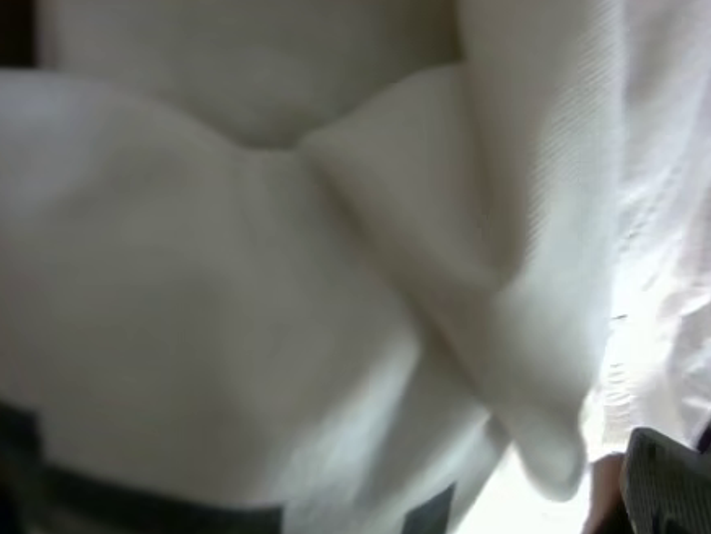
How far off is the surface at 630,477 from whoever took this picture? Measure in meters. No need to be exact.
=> 0.09 meters
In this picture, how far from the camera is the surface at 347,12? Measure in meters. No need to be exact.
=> 0.10 meters
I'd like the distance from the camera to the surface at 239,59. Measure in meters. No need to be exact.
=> 0.09 meters
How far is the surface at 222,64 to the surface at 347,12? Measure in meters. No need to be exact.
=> 0.03 meters
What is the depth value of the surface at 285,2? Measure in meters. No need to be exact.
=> 0.09 meters
